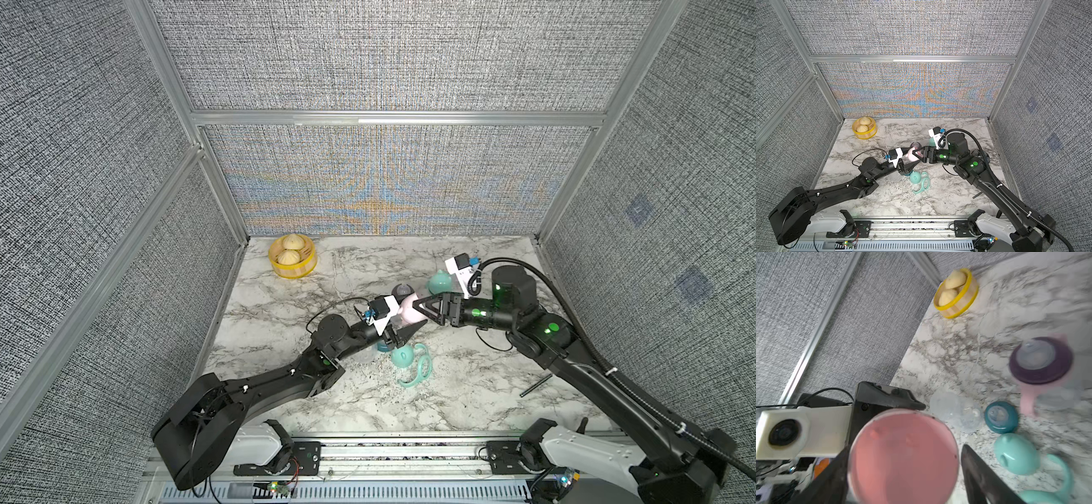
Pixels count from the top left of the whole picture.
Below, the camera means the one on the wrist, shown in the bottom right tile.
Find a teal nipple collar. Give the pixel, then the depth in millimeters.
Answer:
(1001, 416), 333 millimeters

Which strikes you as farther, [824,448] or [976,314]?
[976,314]

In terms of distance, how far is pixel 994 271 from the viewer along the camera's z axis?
54.0 cm

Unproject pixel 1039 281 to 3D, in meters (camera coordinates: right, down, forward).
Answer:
(0.308, -0.243, 0.414)

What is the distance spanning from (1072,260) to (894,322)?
0.636 metres

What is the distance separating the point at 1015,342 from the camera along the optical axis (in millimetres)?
395

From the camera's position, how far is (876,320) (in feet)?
2.261

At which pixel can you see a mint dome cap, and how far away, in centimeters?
[1017, 453], 27.5 centimeters

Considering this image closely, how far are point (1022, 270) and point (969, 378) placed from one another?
1.138ft

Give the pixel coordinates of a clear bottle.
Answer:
(955, 412)

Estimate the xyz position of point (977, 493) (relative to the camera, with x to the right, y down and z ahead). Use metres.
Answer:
(0.030, 0.061, 0.086)

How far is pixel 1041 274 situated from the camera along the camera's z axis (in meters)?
0.418

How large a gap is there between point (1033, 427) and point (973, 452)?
0.289m

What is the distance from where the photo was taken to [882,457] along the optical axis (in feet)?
0.293

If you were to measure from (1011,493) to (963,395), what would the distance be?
1.235ft

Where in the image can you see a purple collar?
(1040, 361)

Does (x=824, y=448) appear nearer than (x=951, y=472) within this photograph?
No

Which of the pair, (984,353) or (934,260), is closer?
(984,353)

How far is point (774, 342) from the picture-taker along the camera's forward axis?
0.477 m

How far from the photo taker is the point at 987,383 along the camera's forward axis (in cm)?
40.5

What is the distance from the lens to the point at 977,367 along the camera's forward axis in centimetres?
44.0
